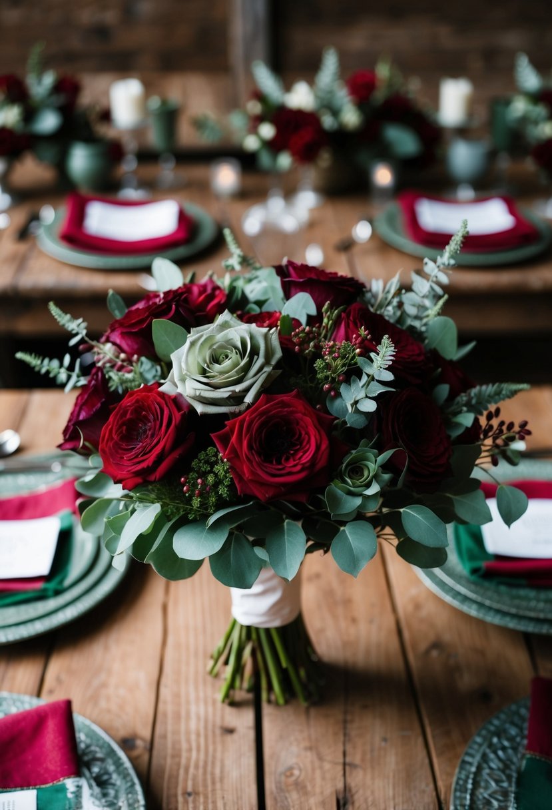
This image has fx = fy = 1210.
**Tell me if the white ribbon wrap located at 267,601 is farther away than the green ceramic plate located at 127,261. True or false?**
false

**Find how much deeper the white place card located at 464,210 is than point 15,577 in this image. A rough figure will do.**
2 ft

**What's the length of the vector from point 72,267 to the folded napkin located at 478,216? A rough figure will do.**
2 ft

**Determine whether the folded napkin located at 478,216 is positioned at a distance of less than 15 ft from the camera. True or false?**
true

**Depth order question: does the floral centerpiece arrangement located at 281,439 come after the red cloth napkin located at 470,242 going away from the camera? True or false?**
false

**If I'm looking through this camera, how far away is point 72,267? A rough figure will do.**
6 ft

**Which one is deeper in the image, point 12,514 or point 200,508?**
point 12,514

